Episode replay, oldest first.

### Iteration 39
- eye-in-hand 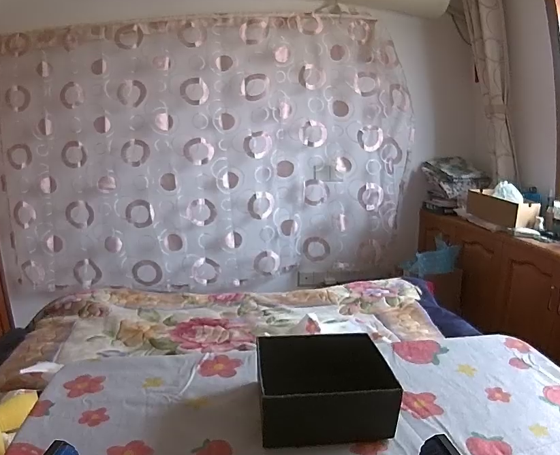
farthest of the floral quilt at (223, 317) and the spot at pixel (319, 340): The floral quilt at (223, 317).
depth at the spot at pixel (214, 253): 2.24 m.

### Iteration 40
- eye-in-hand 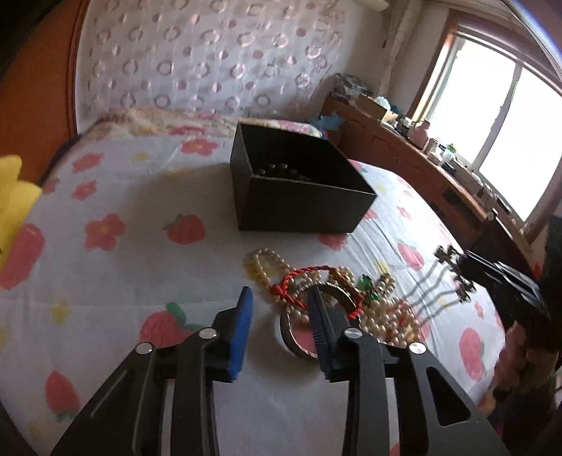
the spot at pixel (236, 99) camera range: 1.65 m.
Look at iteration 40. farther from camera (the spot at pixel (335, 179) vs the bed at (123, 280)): The spot at pixel (335, 179).
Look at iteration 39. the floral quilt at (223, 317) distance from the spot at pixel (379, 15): 1.97 m.
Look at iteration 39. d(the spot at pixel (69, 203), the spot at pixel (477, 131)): 2.36 m.
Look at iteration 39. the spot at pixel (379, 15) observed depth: 2.23 m.
